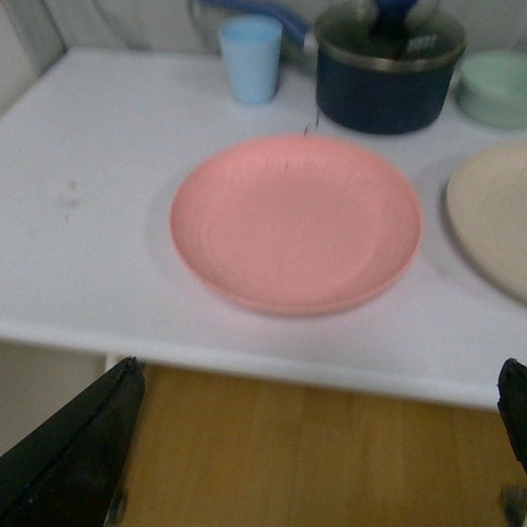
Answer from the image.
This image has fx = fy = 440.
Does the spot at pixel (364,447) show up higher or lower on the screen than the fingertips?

The spot at pixel (364,447) is lower in the picture.

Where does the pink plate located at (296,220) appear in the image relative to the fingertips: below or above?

The pink plate located at (296,220) appears above the fingertips in the image.

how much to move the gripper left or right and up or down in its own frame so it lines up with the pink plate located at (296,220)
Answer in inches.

Go 0.6in to the right and 4.0in down.

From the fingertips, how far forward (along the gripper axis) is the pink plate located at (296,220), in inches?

Looks like 12.4in.

